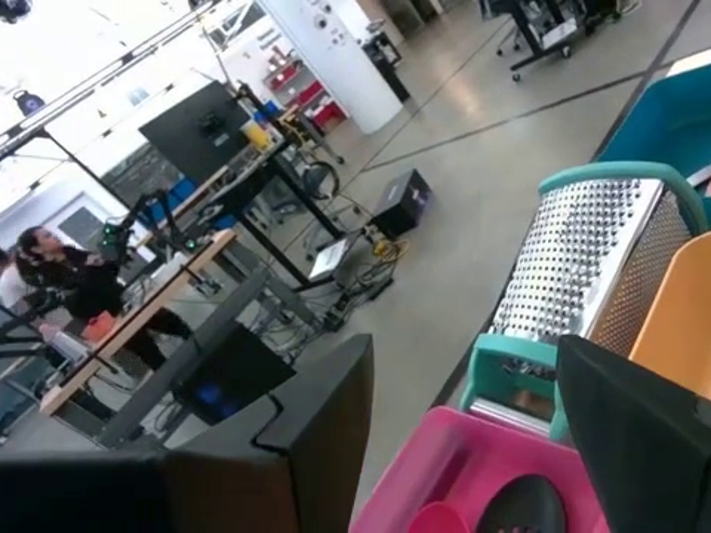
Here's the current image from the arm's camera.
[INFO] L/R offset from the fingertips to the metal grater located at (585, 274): 11.8 cm right
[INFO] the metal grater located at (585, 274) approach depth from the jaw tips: 26.3 cm
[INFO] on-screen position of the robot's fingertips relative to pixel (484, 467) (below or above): above
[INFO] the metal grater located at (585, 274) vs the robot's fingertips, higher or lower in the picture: higher
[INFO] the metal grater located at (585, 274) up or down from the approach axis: down
